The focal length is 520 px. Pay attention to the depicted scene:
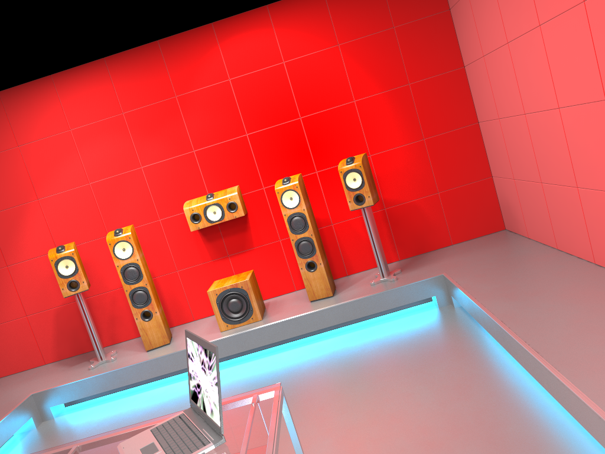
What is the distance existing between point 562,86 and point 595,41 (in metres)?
0.46

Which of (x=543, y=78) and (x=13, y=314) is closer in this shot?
(x=543, y=78)

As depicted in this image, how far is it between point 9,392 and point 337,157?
11.3ft

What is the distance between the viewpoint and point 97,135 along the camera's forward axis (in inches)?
185

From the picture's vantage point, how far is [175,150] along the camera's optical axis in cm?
470

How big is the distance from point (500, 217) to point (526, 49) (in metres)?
1.79

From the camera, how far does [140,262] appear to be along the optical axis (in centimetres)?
431

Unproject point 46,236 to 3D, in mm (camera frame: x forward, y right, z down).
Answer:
(4823, -2352, 84)

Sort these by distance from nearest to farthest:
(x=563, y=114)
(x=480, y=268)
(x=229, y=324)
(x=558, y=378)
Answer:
(x=558, y=378) < (x=563, y=114) < (x=480, y=268) < (x=229, y=324)

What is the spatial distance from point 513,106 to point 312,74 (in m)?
1.71

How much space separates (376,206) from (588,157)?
2.01 metres

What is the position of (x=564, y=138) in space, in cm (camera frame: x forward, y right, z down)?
(320, 160, -54)

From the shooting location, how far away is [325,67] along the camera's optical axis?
4588mm

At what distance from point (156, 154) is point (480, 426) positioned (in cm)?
350

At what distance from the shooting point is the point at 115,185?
4751mm

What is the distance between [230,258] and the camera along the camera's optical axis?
484cm

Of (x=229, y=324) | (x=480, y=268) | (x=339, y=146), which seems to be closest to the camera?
(x=480, y=268)

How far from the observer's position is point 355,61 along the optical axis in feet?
15.0

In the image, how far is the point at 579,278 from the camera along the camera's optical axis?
314 cm

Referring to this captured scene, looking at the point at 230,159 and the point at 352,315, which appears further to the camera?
the point at 230,159

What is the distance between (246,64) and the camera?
459 centimetres

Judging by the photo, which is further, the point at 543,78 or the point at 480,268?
the point at 480,268

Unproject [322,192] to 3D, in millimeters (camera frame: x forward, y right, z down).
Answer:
(4744, 179, -313)
